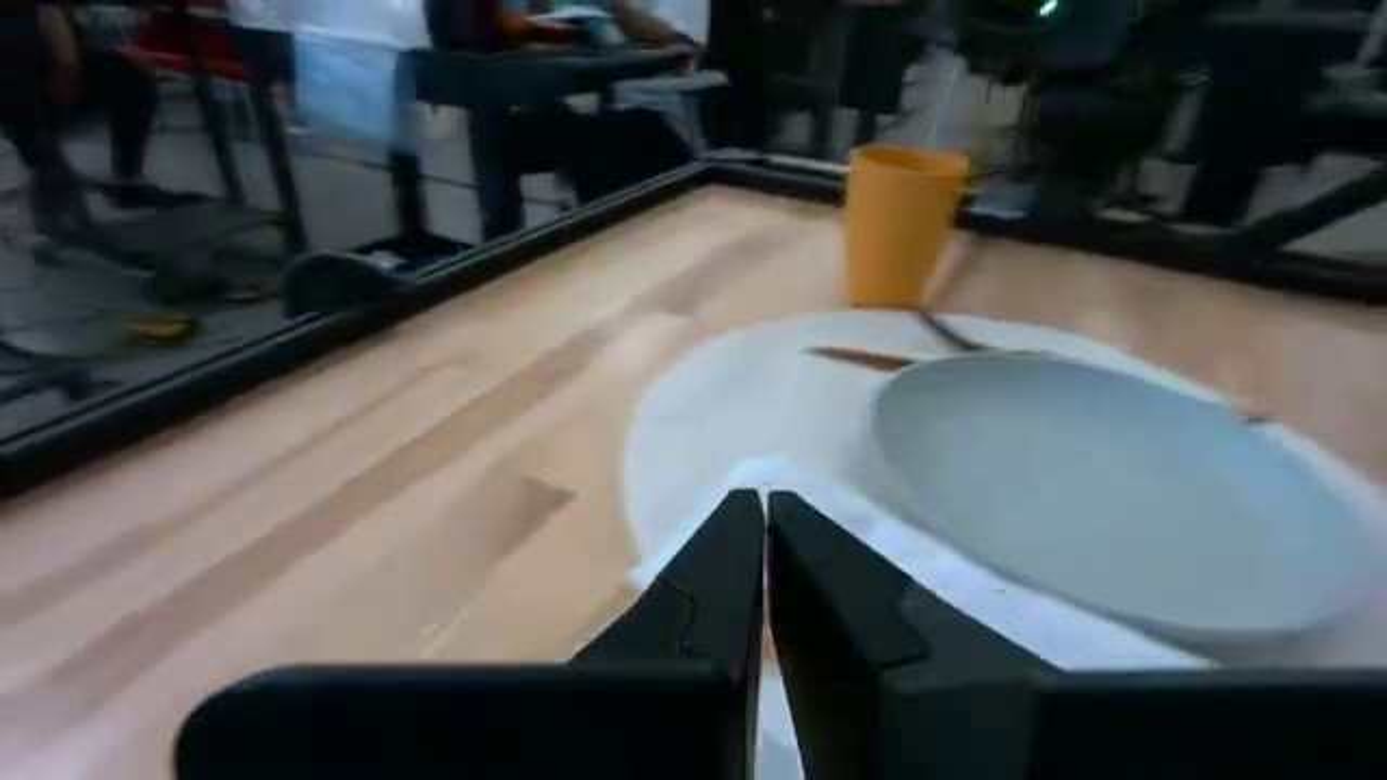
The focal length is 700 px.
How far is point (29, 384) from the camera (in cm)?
176.0
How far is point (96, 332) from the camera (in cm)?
201.1
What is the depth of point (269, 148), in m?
1.746
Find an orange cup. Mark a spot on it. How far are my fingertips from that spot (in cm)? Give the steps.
Where the fingertips would meet: at (764, 519), depth ≈ 11.0 cm
Orange cup: at (902, 180), depth ≈ 45.3 cm
Forward = object depth - fingertip depth = 45.3 - 11.0 = 34.3 cm
Right of the fingertips ≈ 12.1 cm
Down from the fingertips ≈ -15.9 cm
Distance = sqrt(forward^2 + right^2 + down^2) = sqrt(34.3^2 + 12.1^2 + (-15.9)^2) = 39.7 cm
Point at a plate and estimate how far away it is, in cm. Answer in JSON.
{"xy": [1091, 477], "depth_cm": 30.5}
